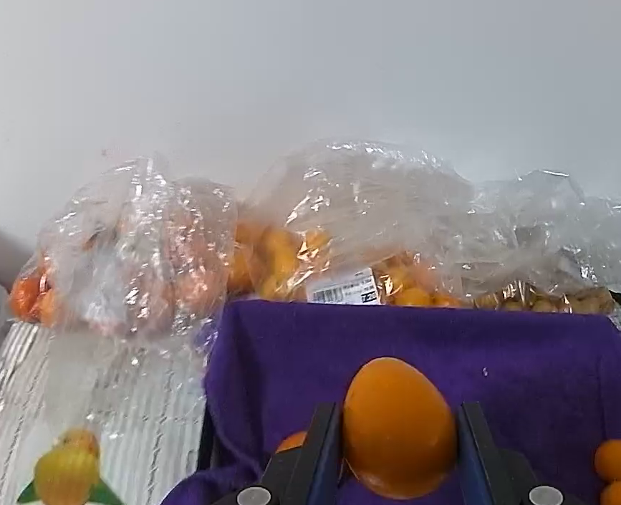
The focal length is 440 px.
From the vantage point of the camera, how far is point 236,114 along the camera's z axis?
37.4cm

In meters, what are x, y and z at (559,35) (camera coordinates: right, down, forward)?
(0.204, -0.199, 0.309)

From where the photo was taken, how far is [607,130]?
1.172ft

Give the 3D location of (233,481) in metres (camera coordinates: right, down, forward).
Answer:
(-0.048, 0.126, 0.224)

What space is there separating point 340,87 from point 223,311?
0.671ft

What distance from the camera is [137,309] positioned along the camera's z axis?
1.065 ft

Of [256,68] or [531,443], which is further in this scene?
[256,68]

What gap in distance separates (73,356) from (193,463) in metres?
0.15

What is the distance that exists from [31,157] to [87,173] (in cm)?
7.3

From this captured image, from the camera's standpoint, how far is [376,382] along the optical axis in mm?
111

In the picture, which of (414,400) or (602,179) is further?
(602,179)

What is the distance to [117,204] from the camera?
0.34 m

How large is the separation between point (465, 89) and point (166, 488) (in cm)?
38.4

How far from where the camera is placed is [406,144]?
38.3cm

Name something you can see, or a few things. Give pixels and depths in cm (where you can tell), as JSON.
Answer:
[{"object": "clear plastic bag", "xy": [362, 214]}, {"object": "barcode label", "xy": [346, 294], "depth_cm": 35.2}]

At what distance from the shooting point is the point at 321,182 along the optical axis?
13.94 inches

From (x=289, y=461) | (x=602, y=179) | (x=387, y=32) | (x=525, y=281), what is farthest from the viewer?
(x=602, y=179)

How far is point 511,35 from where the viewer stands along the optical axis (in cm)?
31.6
